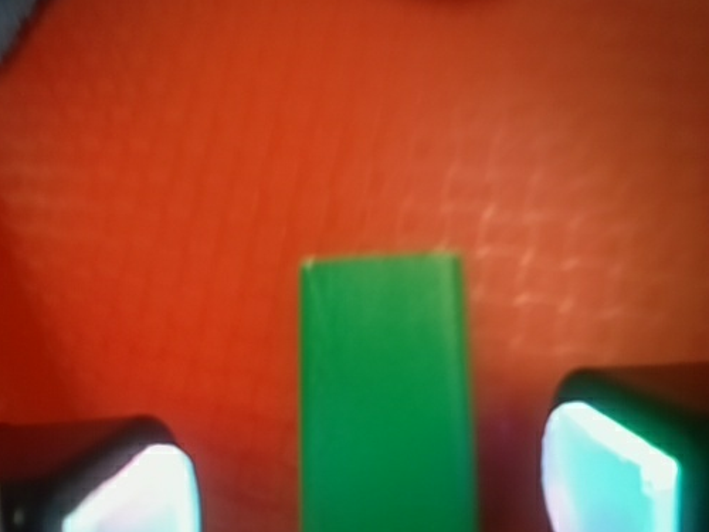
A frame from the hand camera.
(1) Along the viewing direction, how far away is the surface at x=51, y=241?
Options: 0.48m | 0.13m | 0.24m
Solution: 0.13m
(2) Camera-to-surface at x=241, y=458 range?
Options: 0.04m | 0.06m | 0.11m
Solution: 0.11m
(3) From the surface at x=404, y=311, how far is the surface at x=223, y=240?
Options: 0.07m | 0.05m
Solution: 0.05m
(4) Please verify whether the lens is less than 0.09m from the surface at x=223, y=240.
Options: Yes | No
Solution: No
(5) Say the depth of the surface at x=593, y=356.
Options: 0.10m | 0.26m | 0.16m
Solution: 0.10m
